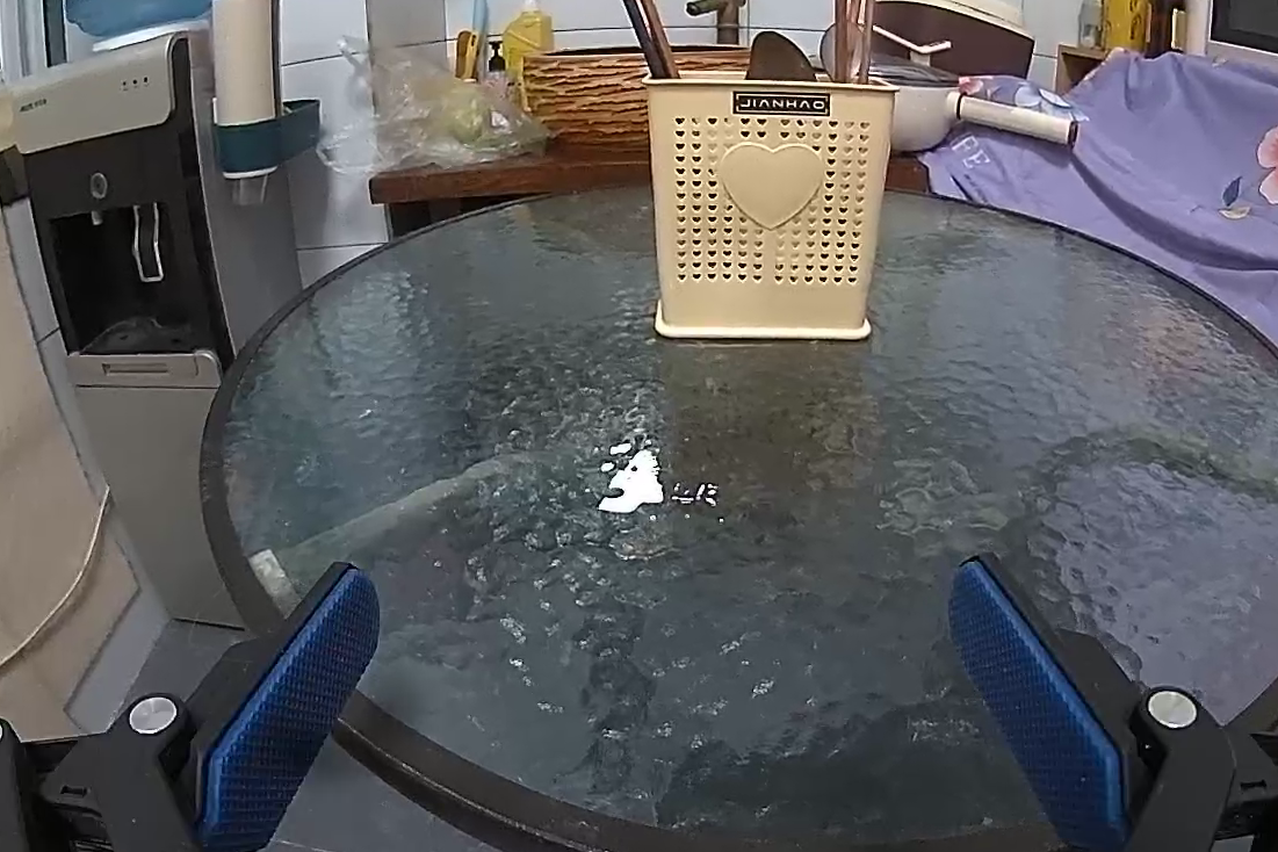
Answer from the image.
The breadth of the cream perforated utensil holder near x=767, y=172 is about 130 mm.
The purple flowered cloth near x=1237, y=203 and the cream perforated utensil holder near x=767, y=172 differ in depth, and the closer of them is the cream perforated utensil holder.
